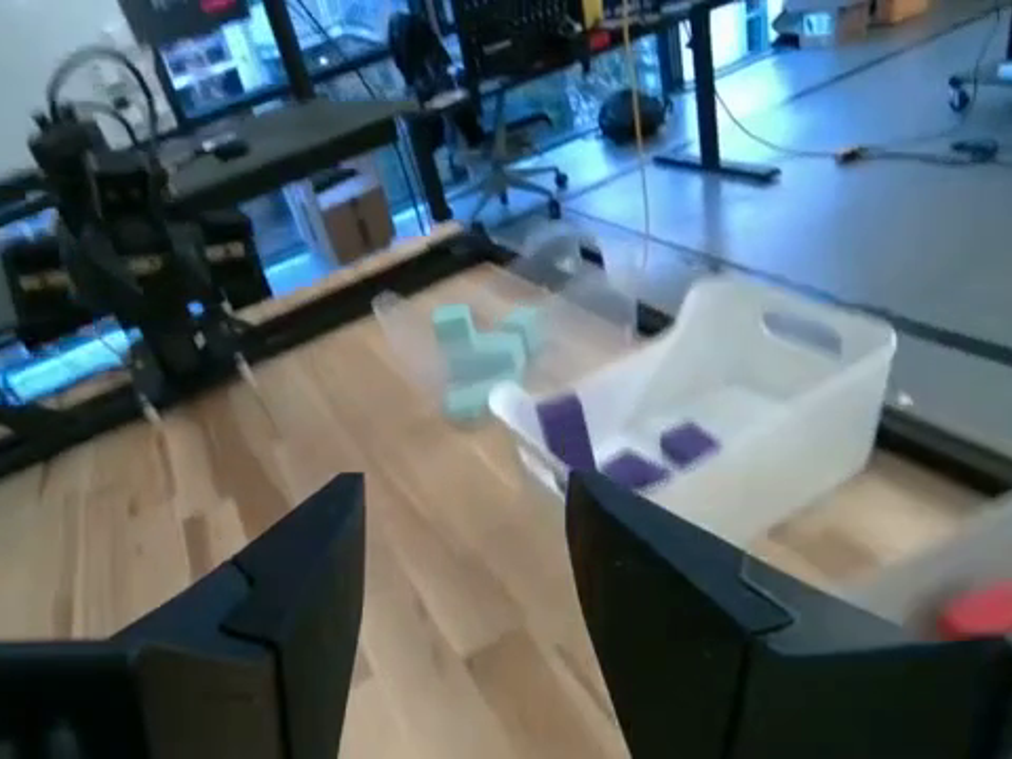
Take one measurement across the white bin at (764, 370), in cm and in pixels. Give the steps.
Physical size ≈ 14.7 cm
Opposite edges: (679, 317), (824, 493)
Size in pixels = √((824 − 679)² + (493 − 317)²) = 228 px
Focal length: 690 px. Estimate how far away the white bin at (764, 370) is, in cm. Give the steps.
Depth = focal length × physical size ÷ size in pixels = 690 × 14.7 ÷ 228 = 44.5 cm
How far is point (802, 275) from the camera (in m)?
2.295
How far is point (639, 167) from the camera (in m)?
3.554
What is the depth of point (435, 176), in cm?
304.7
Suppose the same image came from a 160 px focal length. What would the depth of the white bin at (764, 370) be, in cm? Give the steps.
Depth = focal length × physical size ÷ size in pixels = 160 × 14.7 ÷ 228 = 10.3 cm
